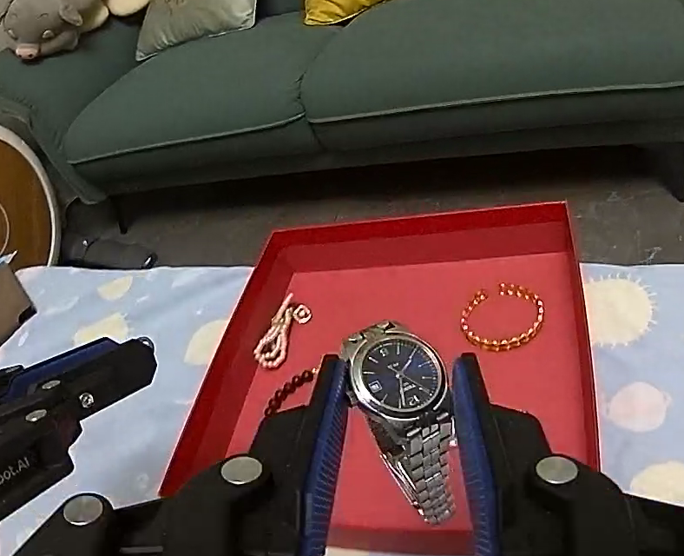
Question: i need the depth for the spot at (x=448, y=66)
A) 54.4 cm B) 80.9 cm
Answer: B) 80.9 cm

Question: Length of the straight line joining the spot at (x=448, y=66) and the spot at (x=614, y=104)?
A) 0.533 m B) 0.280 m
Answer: B) 0.280 m

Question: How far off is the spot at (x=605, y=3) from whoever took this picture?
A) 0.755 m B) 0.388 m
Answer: A) 0.755 m

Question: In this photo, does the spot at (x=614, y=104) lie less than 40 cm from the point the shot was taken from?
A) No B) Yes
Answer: A) No

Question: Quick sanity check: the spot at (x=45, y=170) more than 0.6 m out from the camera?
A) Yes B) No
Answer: A) Yes

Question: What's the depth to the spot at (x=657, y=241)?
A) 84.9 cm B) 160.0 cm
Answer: A) 84.9 cm

